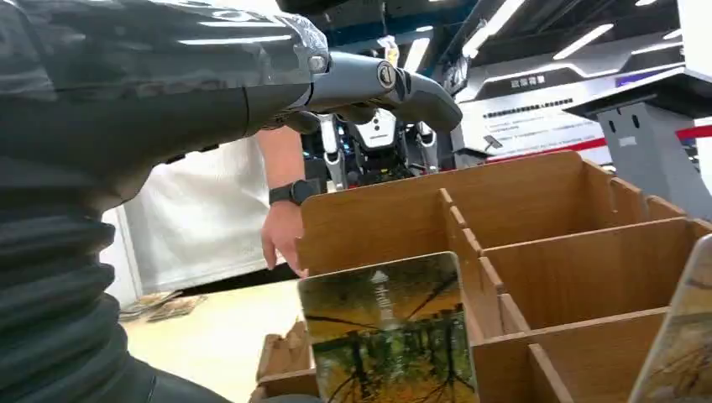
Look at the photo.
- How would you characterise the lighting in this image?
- The scene is lit by bright artificial ceiling lights.
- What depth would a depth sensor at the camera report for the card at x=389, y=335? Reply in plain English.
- The z-distance from the camera to the card at x=389, y=335 is 12.4 centimetres.
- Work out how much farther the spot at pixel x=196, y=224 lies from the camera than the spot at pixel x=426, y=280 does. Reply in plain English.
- From the viewpoint, the spot at pixel x=196, y=224 is farther than the spot at pixel x=426, y=280 by approximately 53.0 centimetres.
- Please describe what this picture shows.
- A dark robotic hand is positioned above a brown compartmented box and cards with printed pictures, while a person's arm and an indoor space with ceiling lights are visible behind.
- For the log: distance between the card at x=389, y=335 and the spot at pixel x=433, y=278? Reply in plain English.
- The card at x=389, y=335 and the spot at pixel x=433, y=278 are 2.5 centimetres apart.
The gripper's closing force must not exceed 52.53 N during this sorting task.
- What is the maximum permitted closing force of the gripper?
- 52.53 N
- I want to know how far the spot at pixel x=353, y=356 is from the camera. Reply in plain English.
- By my estimate, the spot at pixel x=353, y=356 is 12.4 centimetres from the camera.
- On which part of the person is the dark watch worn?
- On the wrist.
